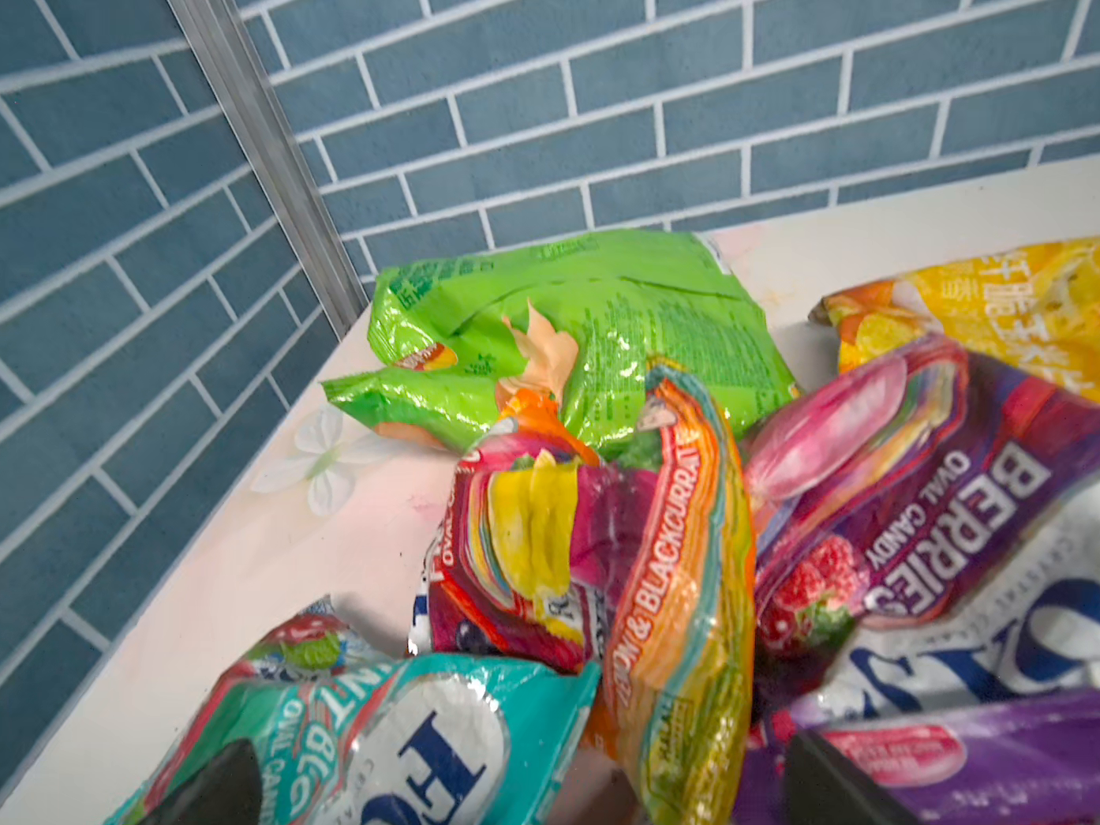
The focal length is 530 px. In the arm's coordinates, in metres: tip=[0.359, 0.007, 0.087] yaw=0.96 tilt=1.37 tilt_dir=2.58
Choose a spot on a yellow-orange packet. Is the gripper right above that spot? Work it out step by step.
Yellow-orange packet: pixel (1068, 310)
Where the gripper would land: (539, 811)
Offset right in the image ≈ 0.196 m
Offset up in the image ≈ 0.132 m
Image right, in the arm's axes = (cos(yaw), sin(yaw)) = (cos(0.96), sin(0.96)) = (0.574, 0.819)
Image up, in the arm's axes = (-sin(yaw), cos(yaw)) = (-0.819, 0.574)
Move = offset right × image right + offset up × image up = 0.196 × (0.574, 0.819) + 0.132 × (-0.819, 0.574) = (0.004, 0.236) m
Goal = tip + move = (0.359, 0.007) + (0.004, 0.236) = (0.363, 0.243) m
Length of the move = √(0.004² + 0.236²) = 0.236 m
Lined up (within 0.02 m)? 0.236 ≥ 0.02, so no
